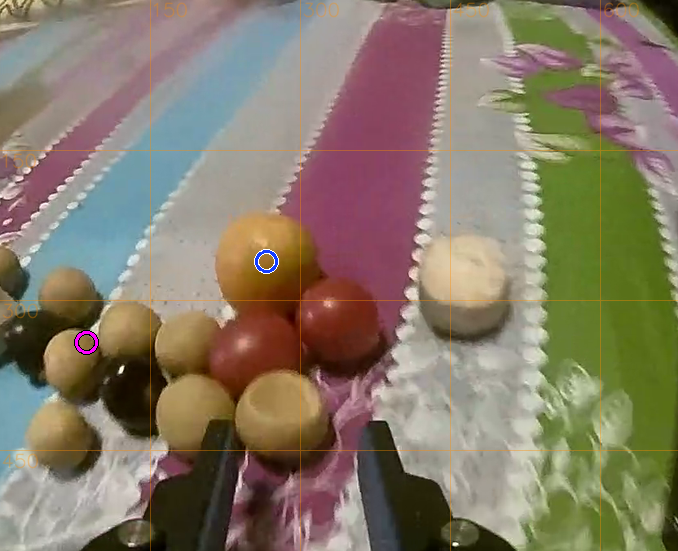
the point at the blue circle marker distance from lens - 163 mm
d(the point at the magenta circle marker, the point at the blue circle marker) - 72 mm
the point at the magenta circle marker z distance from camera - 161 mm
